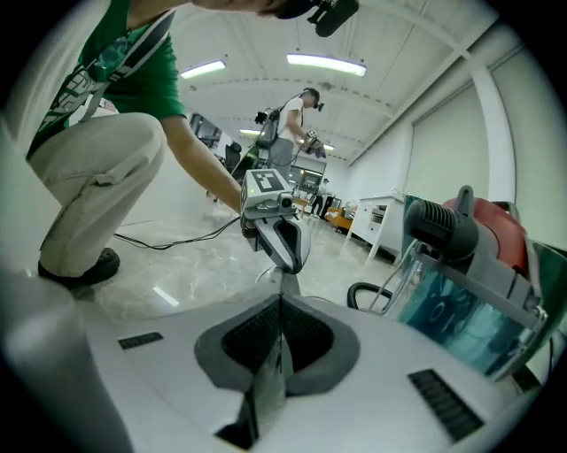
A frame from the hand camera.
Question: Is the point at (306, 111) nearer to the point the photo was taken from than the point at (302, 258)? Answer in JSON.
Answer: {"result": false}

Question: Is the point at (269, 264) nearer to the point the photo was taken from than the point at (205, 214)? Answer in JSON.
Answer: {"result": true}

Question: Is the point at (364, 148) nearer to the point the photo was taken from than the point at (322, 111)? Answer in JSON.
Answer: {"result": false}

